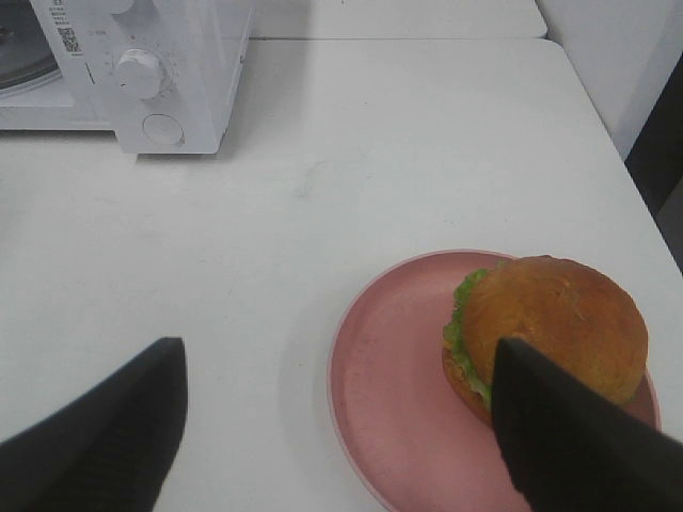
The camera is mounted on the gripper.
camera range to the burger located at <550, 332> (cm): 28.6
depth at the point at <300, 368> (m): 0.386
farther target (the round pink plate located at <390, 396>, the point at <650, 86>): point at <650, 86>
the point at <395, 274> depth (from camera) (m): 0.406
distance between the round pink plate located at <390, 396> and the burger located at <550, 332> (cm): 12.4
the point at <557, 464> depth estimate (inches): 3.6
